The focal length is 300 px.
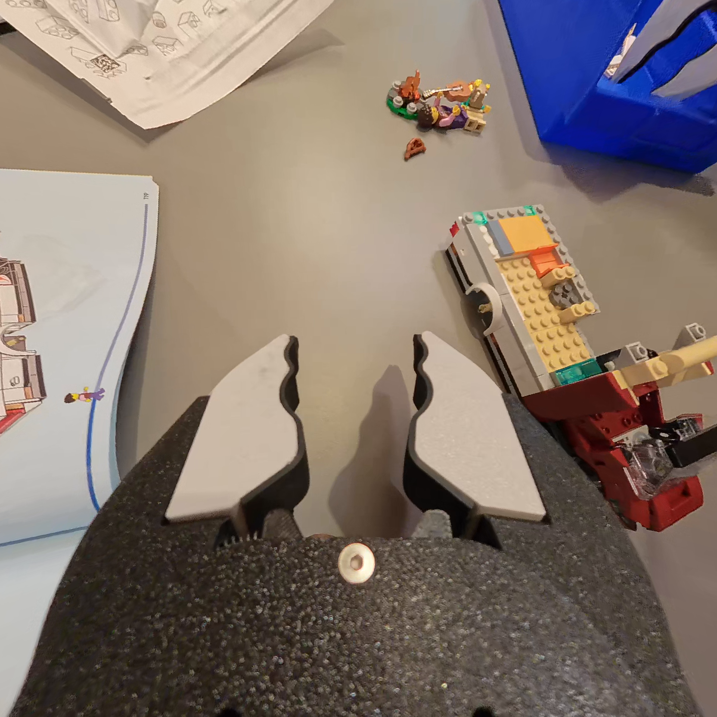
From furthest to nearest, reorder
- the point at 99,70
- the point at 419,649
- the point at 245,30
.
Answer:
the point at 245,30, the point at 99,70, the point at 419,649

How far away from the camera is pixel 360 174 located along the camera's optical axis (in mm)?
207

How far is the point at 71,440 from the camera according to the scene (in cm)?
9.7

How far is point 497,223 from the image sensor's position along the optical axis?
0.18m

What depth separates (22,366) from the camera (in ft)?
0.35

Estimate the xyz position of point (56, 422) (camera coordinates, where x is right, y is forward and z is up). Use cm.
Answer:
(-9.8, 9.7, -2.1)

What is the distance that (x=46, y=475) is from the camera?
9.4 centimetres

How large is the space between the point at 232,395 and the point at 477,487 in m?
0.07

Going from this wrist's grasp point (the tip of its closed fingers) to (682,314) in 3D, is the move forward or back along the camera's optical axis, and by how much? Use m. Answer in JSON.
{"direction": "forward", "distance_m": 0.092}

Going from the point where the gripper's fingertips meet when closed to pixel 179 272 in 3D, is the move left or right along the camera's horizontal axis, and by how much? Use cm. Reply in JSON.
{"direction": "left", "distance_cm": 9.3}

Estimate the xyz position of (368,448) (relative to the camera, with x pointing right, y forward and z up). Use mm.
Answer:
(5, 152, -45)

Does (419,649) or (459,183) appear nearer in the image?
(419,649)

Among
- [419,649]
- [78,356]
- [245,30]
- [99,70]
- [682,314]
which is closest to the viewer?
[419,649]

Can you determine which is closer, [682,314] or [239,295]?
[239,295]

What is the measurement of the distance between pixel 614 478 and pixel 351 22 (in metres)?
0.38

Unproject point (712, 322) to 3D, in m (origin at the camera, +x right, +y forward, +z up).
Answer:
(0.283, 0.241, 0.029)

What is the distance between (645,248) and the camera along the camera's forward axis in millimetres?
251

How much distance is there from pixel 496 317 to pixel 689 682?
0.672 ft

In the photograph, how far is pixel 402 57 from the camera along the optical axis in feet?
0.85

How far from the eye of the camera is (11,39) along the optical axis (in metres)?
0.18

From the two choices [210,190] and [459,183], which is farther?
[459,183]

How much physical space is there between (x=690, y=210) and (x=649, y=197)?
4.8 centimetres

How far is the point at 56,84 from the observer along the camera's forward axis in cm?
17.5

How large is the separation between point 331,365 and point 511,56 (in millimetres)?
374

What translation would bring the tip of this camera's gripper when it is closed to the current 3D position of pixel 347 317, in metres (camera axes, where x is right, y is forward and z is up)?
(-0.006, 0.028, 0.014)

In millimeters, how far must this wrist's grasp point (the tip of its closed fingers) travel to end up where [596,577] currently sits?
112

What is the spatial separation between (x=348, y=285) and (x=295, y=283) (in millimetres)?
31
